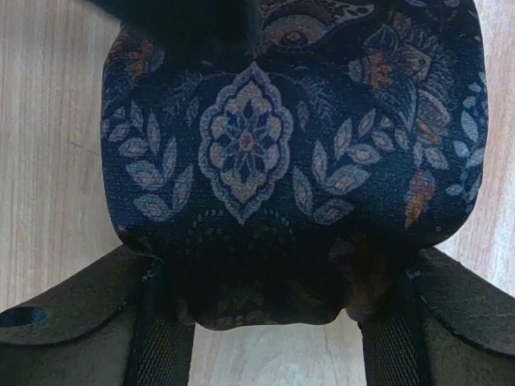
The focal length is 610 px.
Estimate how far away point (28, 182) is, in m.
0.155
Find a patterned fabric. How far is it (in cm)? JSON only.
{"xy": [295, 150], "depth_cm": 9.6}
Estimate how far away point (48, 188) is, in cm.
15.5
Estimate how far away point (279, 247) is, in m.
0.098
